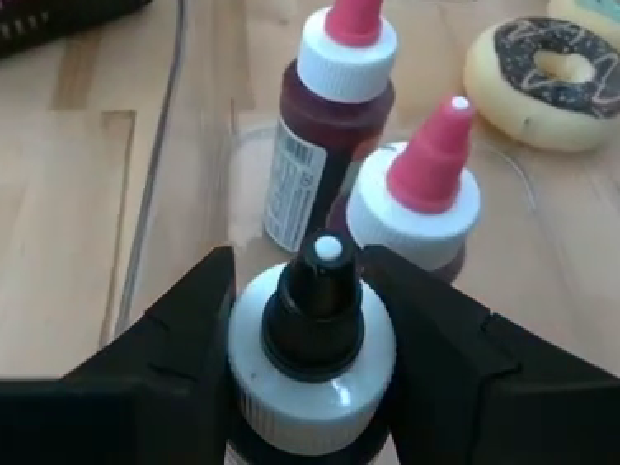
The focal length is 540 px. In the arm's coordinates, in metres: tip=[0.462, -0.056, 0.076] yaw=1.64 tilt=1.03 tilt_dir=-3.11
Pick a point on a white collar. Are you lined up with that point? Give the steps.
White collar: at (312, 404)
Going straight down, the gripper lands at: (267, 400)
Offset right in the picture ~ -0.003 m
Offset up in the picture ~ -0.033 m
Picture right, in the arm's axes = (cos(yaw), sin(yaw)) = (cos(1.64), sin(1.64)) = (-0.069, 0.998)
Picture up, in the arm's axes = (-sin(yaw), cos(yaw)) = (-0.998, -0.069)
Move = offset right * picture right + offset up * picture up = -0.003 * (-0.069, 0.998) + (-0.033) * (-0.998, -0.069) = (0.033, -0.001) m
Target = tip + move = (0.462, -0.056) + (0.033, -0.001) = (0.495, -0.057) m
Distance to move = sqrt(0.033**2 + (-0.001)**2) = 0.033 m
Lined up (within 0.02 m)? 0.033 >= 0.02, so no
